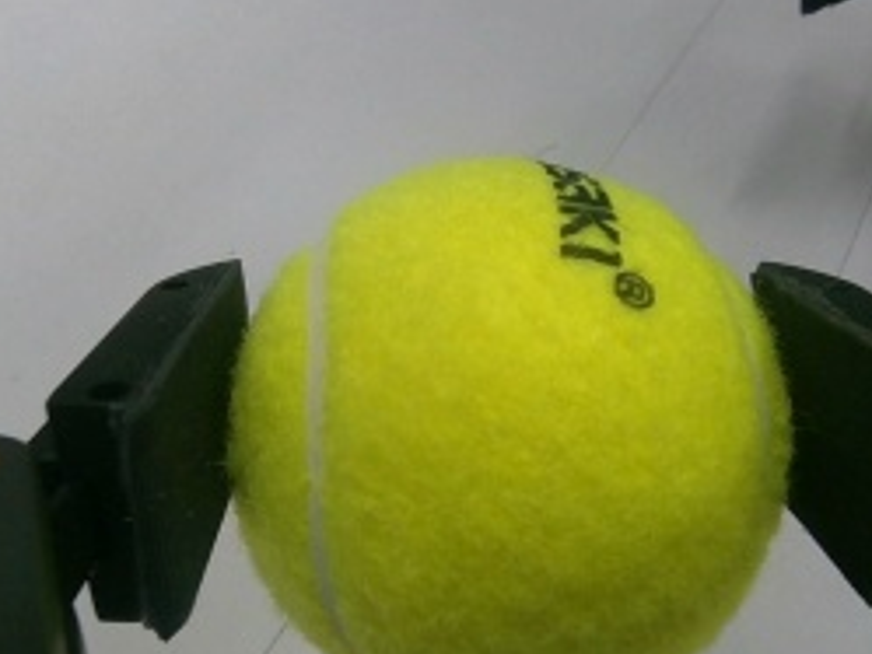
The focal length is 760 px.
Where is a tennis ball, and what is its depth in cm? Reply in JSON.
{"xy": [513, 407], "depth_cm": 7.6}
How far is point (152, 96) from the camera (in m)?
0.266
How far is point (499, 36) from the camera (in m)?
0.313
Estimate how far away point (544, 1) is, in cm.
33.0
